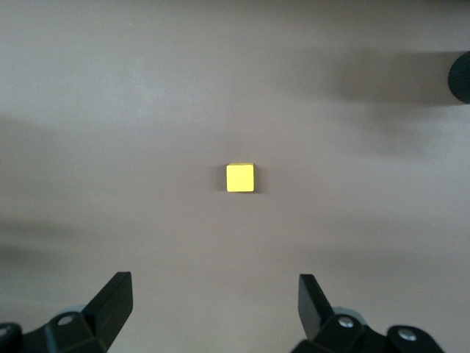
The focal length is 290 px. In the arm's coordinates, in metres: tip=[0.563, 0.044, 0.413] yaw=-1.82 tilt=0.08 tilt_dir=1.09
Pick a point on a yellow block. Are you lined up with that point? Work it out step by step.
Yellow block: pixel (240, 173)
Spot straight below the gripper: (245, 190)
Gap right in the image ≈ -0.008 m
Gap up in the image ≈ 0.032 m
Image right, in the arm's axes = (cos(yaw), sin(yaw)) = (cos(-1.82), sin(-1.82)) = (-0.247, -0.969)
Image up, in the arm's axes = (-sin(yaw), cos(yaw)) = (0.969, -0.247)
Move = gap right × image right + gap up × image up = -0.008 × (-0.247, -0.969) + 0.032 × (0.969, -0.247) = (0.033, 0.000) m
Target = tip + move = (0.563, 0.044) + (0.033, 0.000) = (0.596, 0.044) m
Distance to move = √(0.033² + 0.000²) = 0.033 m
Lined up (within 0.02 m)? 0.033 ≥ 0.02, so no
